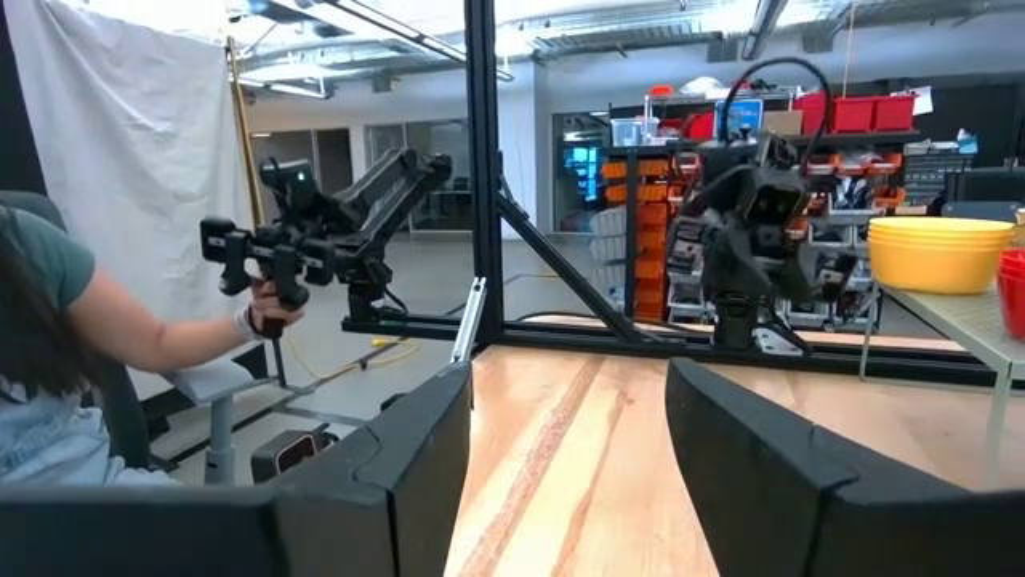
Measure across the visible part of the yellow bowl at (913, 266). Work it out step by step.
True span ≈ 4.5 cm
Opposite edges: (931, 293), (934, 246)
Span in the image = √((934 - 931)² + (293 - 246)²) = 47 px
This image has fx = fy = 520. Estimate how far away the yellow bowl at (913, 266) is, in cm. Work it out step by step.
Distance = focal length · true span / span in the image = 520 · 4.5 / 47 = 49.8 cm
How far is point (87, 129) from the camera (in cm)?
177.2
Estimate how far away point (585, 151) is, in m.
5.178
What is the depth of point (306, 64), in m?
5.076
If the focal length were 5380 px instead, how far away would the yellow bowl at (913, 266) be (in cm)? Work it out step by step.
Distance = focal length · true span / span in the image = 5380 · 4.5 / 47 = 515.1 cm
